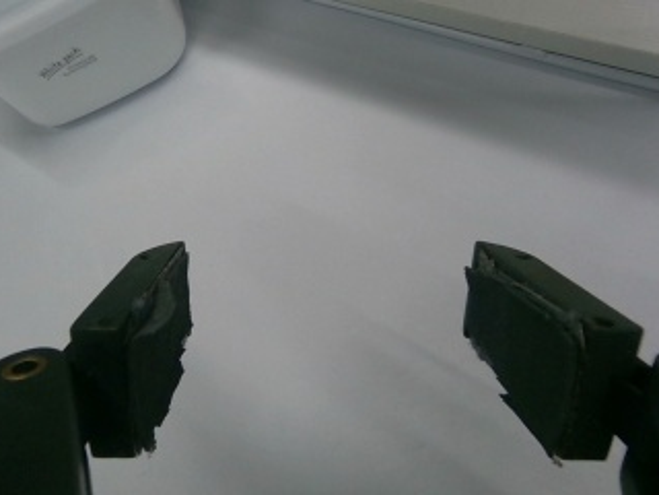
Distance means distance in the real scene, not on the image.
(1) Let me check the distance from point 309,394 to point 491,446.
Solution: 0.059 m.
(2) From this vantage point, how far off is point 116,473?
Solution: 0.157 m.
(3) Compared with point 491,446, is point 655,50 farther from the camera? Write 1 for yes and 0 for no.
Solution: 1
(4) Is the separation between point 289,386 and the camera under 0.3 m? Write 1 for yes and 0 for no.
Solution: 1
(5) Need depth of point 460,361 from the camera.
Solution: 0.152 m.
